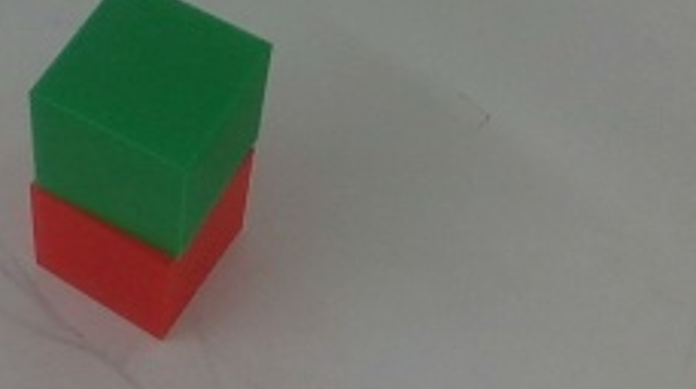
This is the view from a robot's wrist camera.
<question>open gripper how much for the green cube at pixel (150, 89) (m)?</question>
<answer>That'd be about 0.064 m.</answer>
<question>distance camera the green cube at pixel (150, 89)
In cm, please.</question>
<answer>Close to 38.2 cm.</answer>
